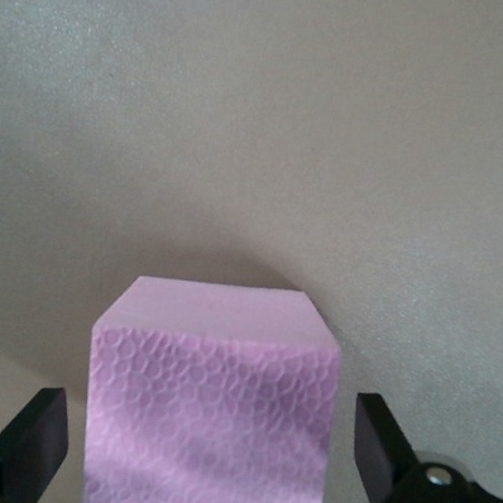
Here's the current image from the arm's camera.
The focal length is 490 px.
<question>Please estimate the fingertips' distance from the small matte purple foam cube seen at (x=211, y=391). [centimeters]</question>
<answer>approx 5.0 cm</answer>
